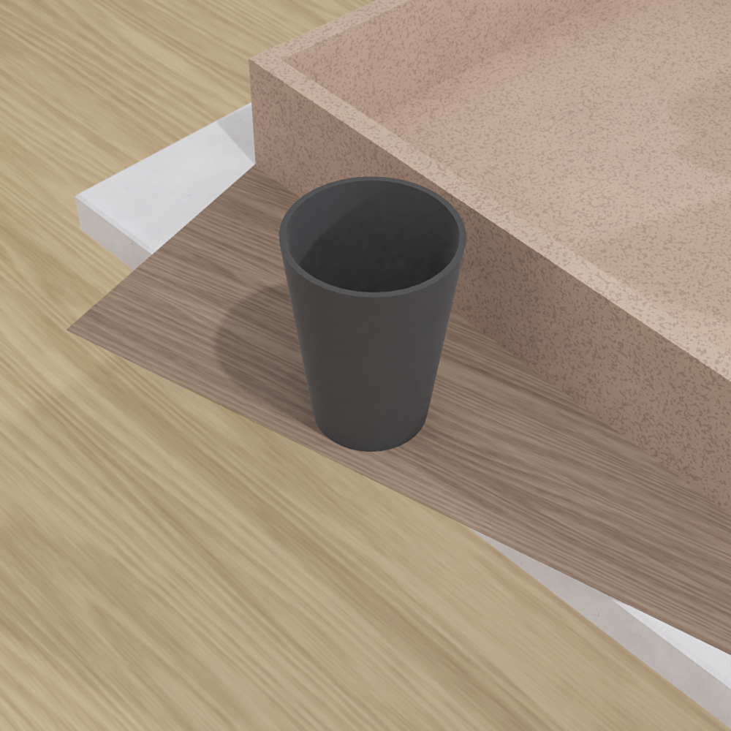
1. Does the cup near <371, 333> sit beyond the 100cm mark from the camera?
no
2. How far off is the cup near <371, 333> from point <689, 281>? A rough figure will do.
The estimated distance from the cup near <371, 333> to point <689, 281> is 24cm.
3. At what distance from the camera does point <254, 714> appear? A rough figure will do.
Relative to the camera, point <254, 714> sits at a depth of 126cm.
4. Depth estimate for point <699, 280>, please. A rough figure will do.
Point <699, 280> lies at roughly 72cm from the camera.
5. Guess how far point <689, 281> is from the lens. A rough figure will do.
In this image, the depth of point <689, 281> is roughly 72cm.
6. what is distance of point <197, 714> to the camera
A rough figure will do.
From the lens, point <197, 714> is about 126cm away.
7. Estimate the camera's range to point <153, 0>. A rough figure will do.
Measured from the camera, point <153, 0> is 220cm away.
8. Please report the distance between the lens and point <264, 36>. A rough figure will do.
From the viewpoint of this photo, point <264, 36> is 212cm away.
